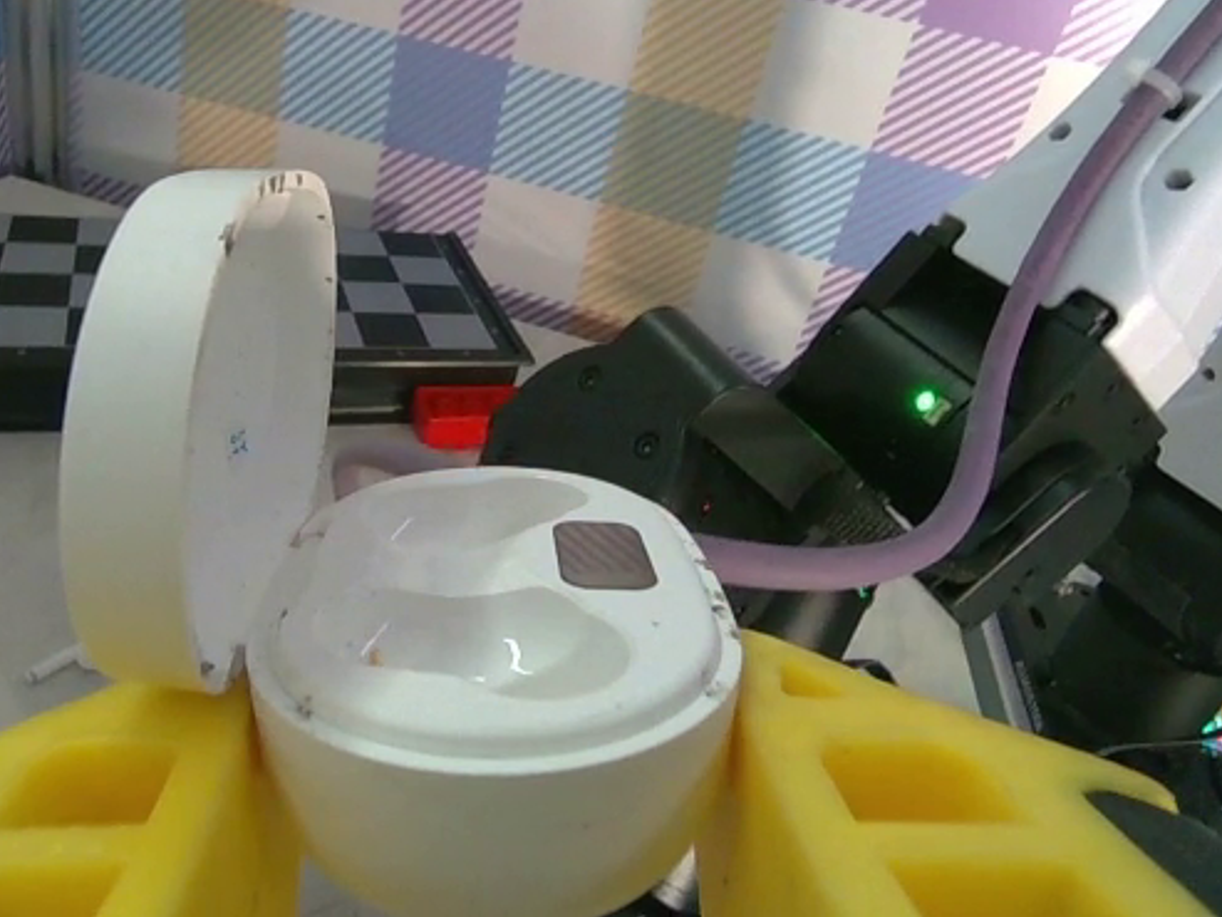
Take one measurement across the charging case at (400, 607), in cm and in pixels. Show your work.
True span ~ 5.6 cm
Edges: (89, 309), (671, 866)
Span in pixels = sqrt((671 - 89)**2 + (866 - 309)**2) = 806 px
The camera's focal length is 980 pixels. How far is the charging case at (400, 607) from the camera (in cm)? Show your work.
Distance = focal length * true span / span in pixels = 980 * 5.6 / 806 = 6.8 cm
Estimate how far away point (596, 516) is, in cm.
9.0
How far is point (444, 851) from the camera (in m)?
0.063
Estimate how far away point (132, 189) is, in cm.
83.2
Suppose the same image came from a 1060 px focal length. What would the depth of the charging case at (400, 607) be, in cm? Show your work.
Distance = focal length * true span / span in pixels = 1060 * 5.6 / 806 = 7.4 cm
